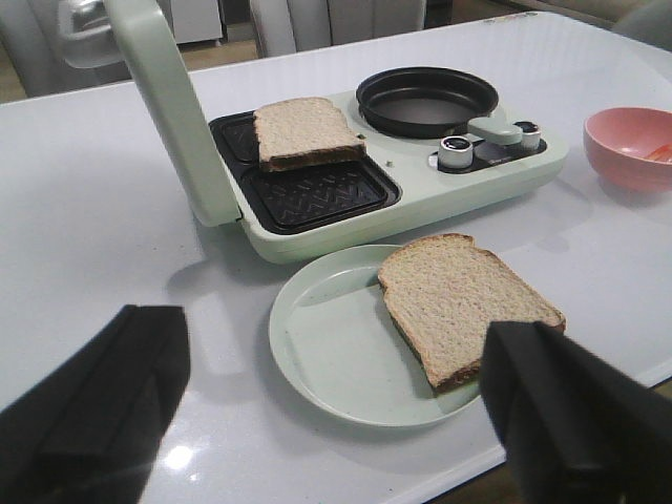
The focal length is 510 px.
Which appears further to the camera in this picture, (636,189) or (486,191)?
(636,189)

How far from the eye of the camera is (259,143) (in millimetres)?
527

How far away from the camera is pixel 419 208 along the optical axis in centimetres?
47.8

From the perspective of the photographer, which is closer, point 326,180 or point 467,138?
point 326,180

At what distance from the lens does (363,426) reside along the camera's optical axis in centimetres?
35.1

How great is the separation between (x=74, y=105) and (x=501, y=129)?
646 millimetres

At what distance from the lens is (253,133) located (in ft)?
1.922

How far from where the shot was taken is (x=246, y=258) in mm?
496

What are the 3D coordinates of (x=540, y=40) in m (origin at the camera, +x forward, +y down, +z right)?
(0.985, -0.357, 0.385)

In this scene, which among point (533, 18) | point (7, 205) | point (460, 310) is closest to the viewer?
point (460, 310)

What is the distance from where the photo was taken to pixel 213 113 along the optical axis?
0.759m

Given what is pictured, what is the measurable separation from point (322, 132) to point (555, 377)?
0.471m

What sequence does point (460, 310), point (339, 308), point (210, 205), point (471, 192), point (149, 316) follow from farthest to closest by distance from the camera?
point (471, 192) → point (339, 308) → point (460, 310) → point (210, 205) → point (149, 316)

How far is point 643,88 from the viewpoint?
2.613ft

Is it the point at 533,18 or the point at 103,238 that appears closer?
the point at 103,238

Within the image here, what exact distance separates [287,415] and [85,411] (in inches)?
12.16

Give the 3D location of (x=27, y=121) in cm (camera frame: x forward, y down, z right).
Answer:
(75.9, -15.7, -45.1)

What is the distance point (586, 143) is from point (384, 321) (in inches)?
12.60

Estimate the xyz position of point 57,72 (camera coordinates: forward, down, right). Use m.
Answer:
(1.520, -0.456, -0.818)

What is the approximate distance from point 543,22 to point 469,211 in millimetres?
719

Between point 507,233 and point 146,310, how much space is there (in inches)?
18.56

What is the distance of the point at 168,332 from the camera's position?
96 mm

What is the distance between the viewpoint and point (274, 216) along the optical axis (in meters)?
0.451
